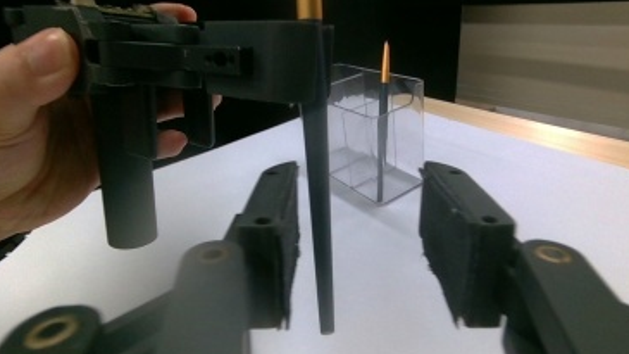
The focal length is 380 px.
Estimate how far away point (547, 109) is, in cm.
145.6
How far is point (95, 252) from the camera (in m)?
0.340
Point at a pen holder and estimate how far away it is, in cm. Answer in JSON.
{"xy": [376, 126], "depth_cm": 30.8}
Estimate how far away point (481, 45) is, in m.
1.583
